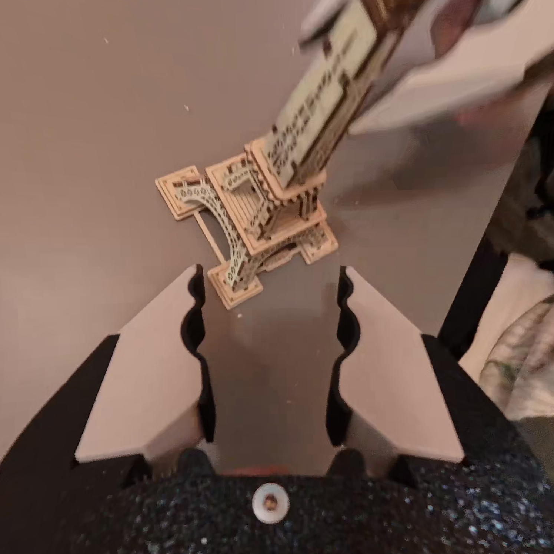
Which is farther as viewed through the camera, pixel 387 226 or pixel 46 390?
pixel 387 226

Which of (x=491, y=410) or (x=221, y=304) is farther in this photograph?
(x=221, y=304)

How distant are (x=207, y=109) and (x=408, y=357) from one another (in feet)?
0.603

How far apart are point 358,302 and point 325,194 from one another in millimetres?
120

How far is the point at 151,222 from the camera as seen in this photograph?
17.0 cm

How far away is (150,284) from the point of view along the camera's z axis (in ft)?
0.540

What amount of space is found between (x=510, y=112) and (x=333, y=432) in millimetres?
334

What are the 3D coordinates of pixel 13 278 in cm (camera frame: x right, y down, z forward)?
(-13.0, 0.2, 14.5)

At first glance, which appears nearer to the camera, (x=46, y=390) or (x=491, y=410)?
(x=491, y=410)

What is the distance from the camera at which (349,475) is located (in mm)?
54

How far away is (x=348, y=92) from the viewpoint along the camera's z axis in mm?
92

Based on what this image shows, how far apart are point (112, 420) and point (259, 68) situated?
22.3cm

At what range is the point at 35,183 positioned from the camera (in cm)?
15.6

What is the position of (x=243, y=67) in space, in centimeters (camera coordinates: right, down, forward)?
(-2.2, -13.4, 20.4)

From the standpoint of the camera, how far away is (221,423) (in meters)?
0.163

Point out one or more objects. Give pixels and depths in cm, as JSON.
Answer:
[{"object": "wooden lattice tower model", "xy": [263, 220], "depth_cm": 13.5}, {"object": "grey table", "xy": [33, 135], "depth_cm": 15.9}]

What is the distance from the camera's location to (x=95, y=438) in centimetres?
6.0

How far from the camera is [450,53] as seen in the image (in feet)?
0.391
